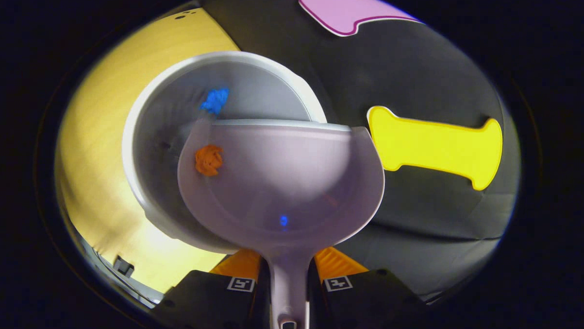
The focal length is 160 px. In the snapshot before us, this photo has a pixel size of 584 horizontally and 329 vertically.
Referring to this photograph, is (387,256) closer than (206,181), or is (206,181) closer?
(206,181)

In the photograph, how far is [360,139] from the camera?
0.574 feet

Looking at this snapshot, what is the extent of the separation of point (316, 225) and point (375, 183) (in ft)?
0.260

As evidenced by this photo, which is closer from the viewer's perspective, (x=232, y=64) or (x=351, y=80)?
(x=232, y=64)

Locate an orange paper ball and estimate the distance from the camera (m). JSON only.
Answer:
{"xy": [209, 160], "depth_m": 0.153}

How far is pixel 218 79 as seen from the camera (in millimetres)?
167

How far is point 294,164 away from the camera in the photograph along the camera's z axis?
0.561 feet

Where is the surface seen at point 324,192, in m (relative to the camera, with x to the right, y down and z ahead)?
(0.036, 0.034, 0.166)

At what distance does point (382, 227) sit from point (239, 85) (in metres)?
0.538

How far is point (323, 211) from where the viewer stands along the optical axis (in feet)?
0.513

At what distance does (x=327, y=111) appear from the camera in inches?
12.78

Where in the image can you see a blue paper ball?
(215,100)

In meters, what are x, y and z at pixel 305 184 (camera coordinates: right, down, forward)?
(0.015, 0.025, 0.167)

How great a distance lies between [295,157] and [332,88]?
23.9 cm

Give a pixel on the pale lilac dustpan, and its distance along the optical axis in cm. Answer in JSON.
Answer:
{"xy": [286, 182], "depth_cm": 16.7}

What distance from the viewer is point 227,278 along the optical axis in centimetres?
6.0

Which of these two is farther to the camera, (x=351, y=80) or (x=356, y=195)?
(x=351, y=80)

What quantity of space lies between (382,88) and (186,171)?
346 millimetres

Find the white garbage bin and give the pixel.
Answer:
(140, 187)

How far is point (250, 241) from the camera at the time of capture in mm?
117

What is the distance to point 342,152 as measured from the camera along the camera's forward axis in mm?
176
